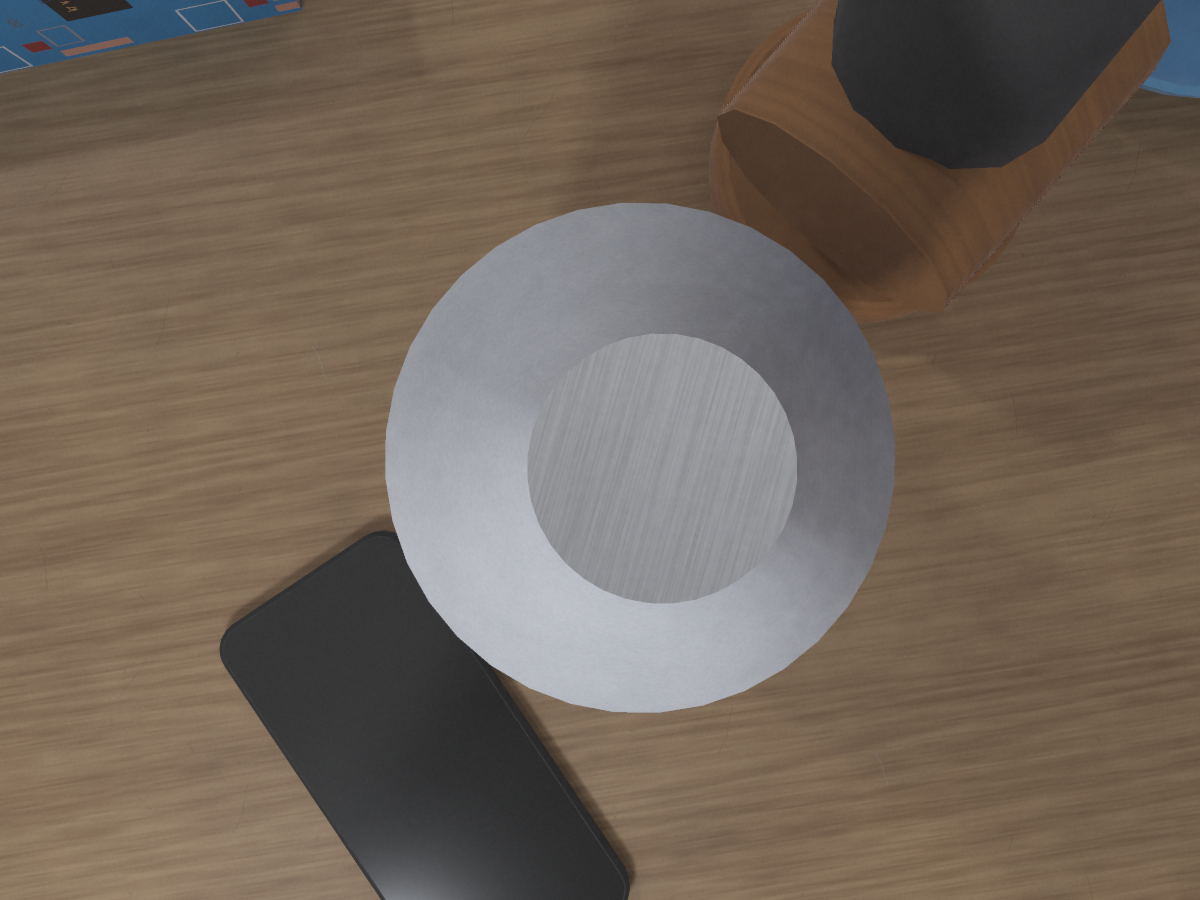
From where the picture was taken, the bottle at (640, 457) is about 142 mm away.
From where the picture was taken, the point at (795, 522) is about 180 mm away.
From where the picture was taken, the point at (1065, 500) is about 453 mm away.
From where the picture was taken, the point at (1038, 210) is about 452 mm away.
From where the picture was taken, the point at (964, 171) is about 311 mm away.
